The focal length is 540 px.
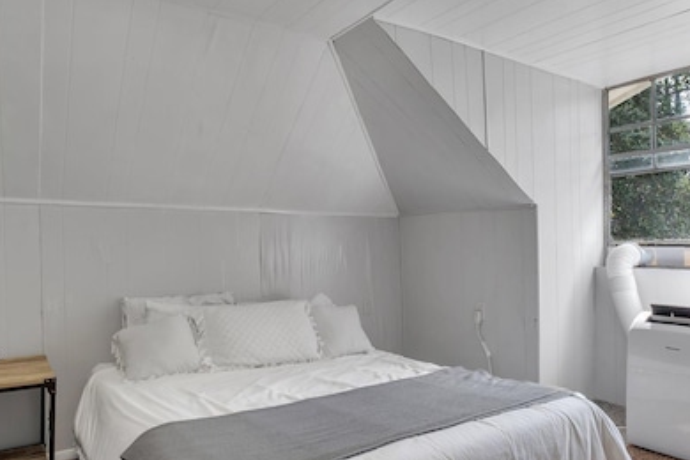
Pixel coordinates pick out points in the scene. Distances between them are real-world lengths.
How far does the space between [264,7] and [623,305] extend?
2.66 m

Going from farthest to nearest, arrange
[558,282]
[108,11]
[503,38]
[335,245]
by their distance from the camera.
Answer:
[335,245] → [558,282] → [503,38] → [108,11]

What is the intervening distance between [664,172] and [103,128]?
11.1ft

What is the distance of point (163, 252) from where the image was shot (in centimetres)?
335

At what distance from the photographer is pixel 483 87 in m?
3.01

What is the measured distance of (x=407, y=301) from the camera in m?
4.32

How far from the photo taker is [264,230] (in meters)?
3.73

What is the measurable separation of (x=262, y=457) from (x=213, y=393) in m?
0.84

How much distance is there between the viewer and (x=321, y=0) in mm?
2392

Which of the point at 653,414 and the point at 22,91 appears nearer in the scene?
the point at 22,91

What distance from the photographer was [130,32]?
2432 mm

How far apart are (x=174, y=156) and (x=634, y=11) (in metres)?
2.46

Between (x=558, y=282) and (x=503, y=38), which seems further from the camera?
(x=558, y=282)

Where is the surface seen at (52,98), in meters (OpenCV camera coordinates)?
(-1.36, -0.61, 2.55)

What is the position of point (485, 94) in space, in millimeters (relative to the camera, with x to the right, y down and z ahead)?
(796, -763, 3018)

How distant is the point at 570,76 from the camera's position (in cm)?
348

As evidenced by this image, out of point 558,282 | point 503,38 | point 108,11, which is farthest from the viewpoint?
point 558,282

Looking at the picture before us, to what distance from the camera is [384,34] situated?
263cm

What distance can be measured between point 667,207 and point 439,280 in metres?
1.59

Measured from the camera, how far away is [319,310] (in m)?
3.36

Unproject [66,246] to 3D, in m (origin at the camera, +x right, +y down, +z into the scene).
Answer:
(-1.55, 0.09, 3.06)

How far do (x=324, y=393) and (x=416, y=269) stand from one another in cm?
198

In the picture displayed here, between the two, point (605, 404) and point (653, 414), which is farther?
point (605, 404)
